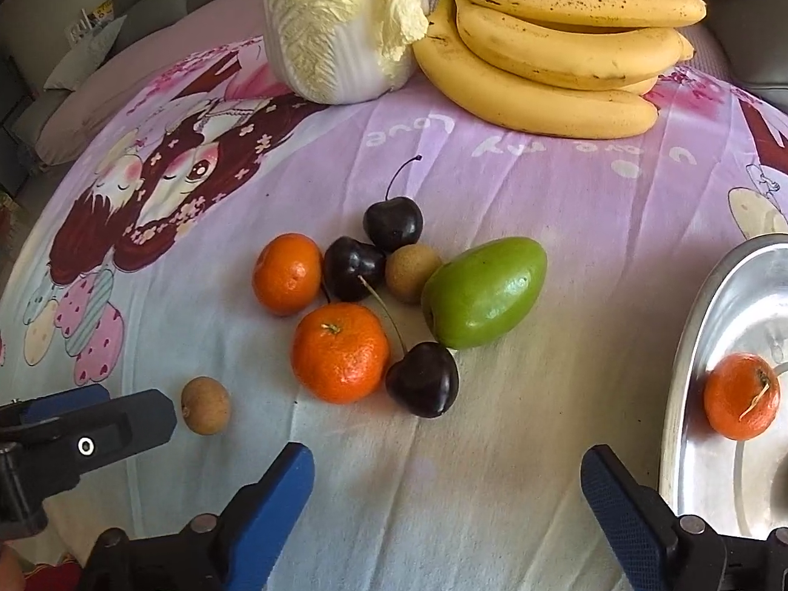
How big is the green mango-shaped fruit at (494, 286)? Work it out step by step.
True size: about 5.6 cm
Endpoints: (428, 326), (546, 255)
Apparent size = sqrt((546 - 428)^2 + (326 - 255)^2) = 138 px
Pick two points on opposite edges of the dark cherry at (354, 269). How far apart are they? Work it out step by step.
True size: about 2.8 cm
Endpoints: (323, 269), (384, 269)
Apparent size = 384 - 323 = 61 px
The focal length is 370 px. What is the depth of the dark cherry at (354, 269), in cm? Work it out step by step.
Distance = focal length * true size / apparent size = 370 * 2.8 / 61 = 17.0 cm
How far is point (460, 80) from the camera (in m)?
0.188
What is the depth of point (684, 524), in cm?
6.5
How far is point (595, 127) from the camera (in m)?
0.193
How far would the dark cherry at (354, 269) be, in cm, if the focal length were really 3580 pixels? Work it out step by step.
Distance = focal length * true size / apparent size = 3580 * 2.8 / 61 = 164.3 cm
